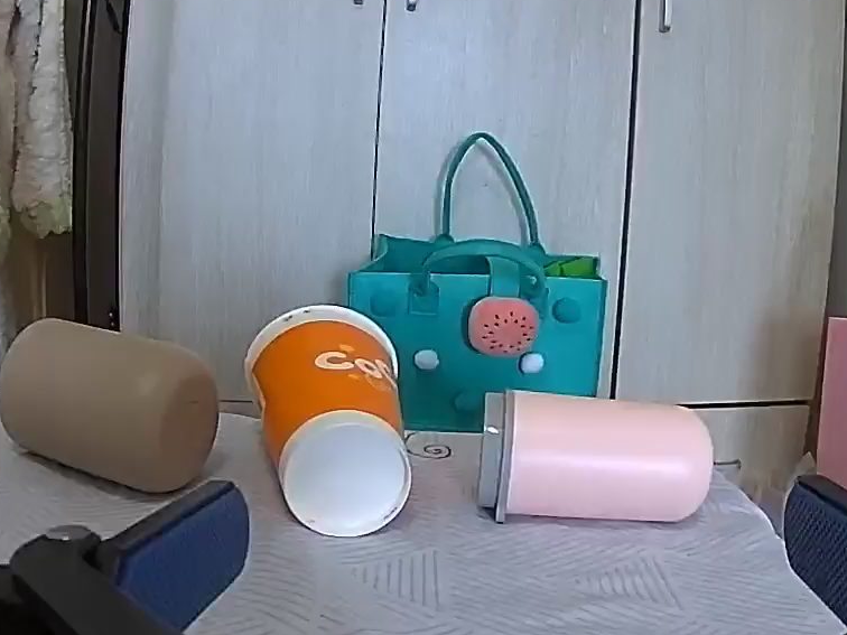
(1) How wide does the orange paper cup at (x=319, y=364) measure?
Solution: 68 mm
